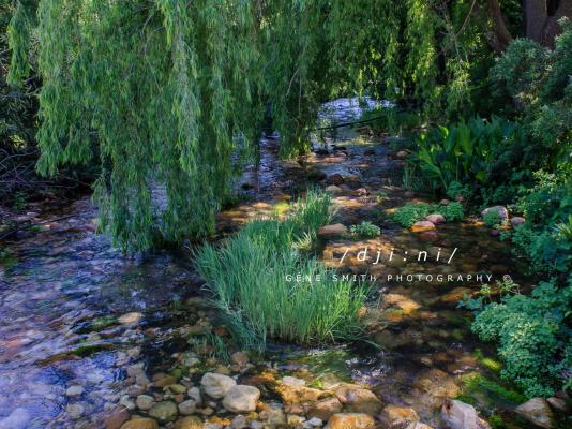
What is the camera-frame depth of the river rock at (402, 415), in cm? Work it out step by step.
Edges: (380, 417), (419, 417)
True span across the line of sight ~ 23.8 cm
Span in the image = 419 - 380 = 39 px
Focal length ~ 560 px
Depth = focal length * true span / span in the image = 560 * 23.8 / 39 = 341.7 cm
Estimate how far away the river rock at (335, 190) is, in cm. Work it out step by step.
Edges: (325, 188), (343, 192)
True span across the line of sight ~ 27.2 cm
Span in the image = sqrt((343 - 325)**2 + (192 - 188)**2) = 18 px
Depth = focal length * true span / span in the image = 560 * 27.2 / 18 = 846.2 cm
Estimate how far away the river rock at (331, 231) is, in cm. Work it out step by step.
Edges: (318, 232), (347, 228)
True span across the line of sight ~ 34.5 cm
Span in the image = sqrt((347 - 318)**2 + (232 - 228)**2) = 29 px
Depth = focal length * true span / span in the image = 560 * 34.5 / 29 = 666.2 cm
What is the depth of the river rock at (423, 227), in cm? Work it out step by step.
Edges: (410, 227), (435, 225)
True span across the line of sight ~ 28.9 cm
Span in the image = sqrt((435 - 410)**2 + (227 - 225)**2) = 25 px
Depth = focal length * true span / span in the image = 560 * 28.9 / 25 = 647.4 cm
